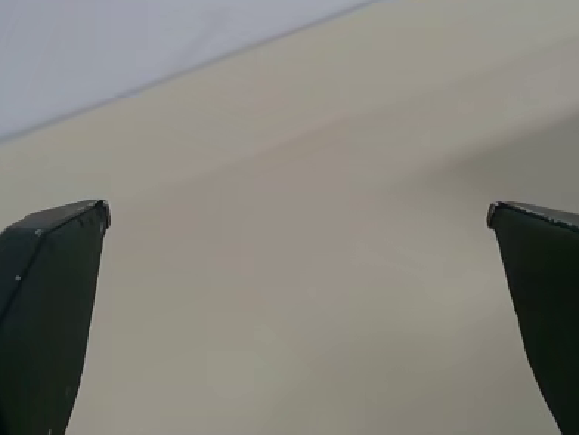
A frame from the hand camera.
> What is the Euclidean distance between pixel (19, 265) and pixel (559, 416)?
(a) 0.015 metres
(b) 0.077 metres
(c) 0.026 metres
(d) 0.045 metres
b
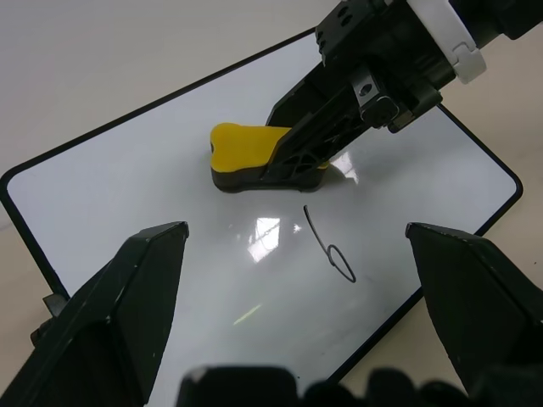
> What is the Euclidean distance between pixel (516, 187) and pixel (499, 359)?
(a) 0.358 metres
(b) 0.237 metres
b
